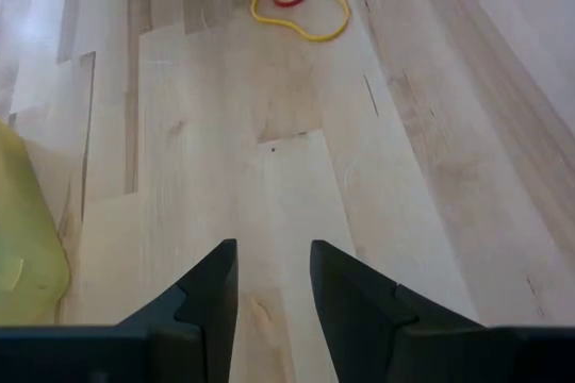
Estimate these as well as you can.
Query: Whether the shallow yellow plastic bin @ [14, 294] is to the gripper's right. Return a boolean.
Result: false
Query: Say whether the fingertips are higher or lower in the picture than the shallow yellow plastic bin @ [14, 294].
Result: higher
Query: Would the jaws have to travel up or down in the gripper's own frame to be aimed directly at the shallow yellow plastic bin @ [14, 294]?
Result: down
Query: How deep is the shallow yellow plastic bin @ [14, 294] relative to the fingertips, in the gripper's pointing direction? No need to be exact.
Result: about 6cm
